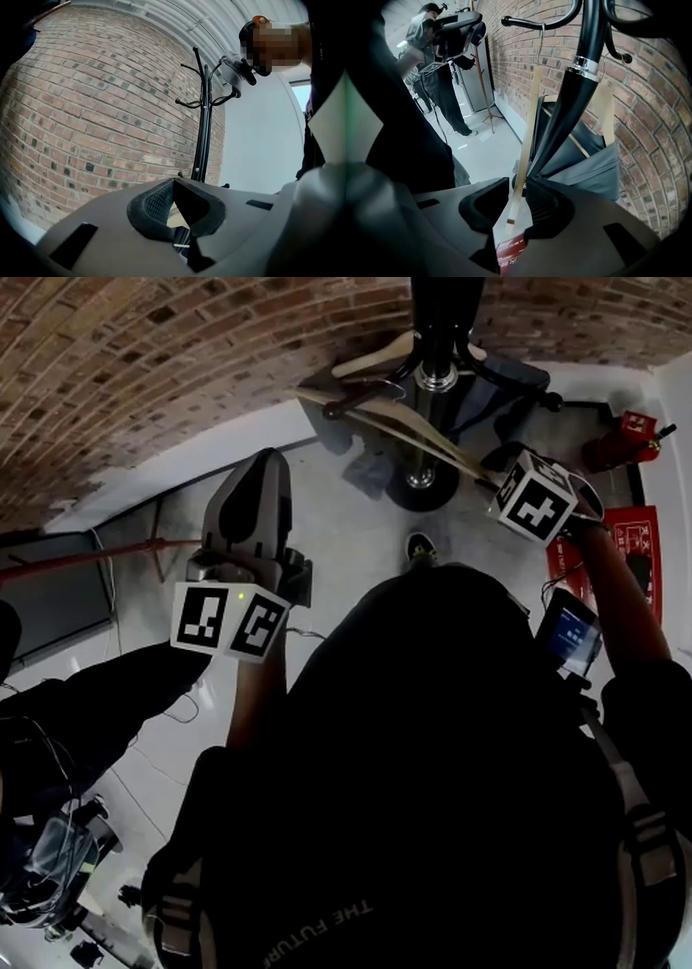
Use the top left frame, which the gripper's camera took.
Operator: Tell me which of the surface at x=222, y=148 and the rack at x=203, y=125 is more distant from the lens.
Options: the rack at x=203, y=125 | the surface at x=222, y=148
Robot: the surface at x=222, y=148
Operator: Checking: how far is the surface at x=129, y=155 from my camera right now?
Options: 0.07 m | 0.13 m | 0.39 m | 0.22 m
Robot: 0.39 m
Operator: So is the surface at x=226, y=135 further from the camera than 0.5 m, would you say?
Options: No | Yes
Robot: Yes
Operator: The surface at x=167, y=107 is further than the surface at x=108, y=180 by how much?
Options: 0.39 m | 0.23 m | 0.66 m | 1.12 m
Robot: 0.23 m
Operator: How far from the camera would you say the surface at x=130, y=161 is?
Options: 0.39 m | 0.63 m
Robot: 0.39 m
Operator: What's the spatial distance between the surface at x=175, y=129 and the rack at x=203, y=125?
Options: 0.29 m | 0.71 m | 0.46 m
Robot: 0.29 m
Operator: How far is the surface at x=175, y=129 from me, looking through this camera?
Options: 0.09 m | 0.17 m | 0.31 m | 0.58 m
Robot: 0.58 m
